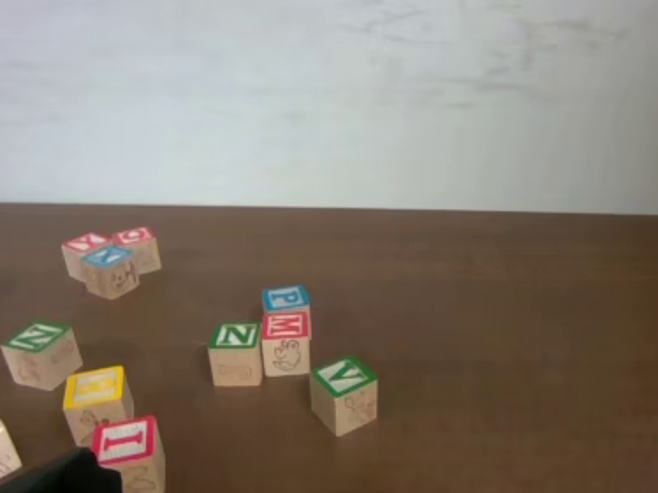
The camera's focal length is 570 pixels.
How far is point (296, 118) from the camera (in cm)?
58.3
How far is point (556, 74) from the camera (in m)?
0.56
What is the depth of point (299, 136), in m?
0.59
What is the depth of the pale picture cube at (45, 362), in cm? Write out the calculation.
Real size: about 4.3 cm
Edges: (30, 324), (55, 385)
Size in the image = sqrt((55 - 30)^2 + (385 - 324)^2) = 66 px
Depth = focal length * real size / size in the image = 570 * 4.3 / 66 = 37.1 cm
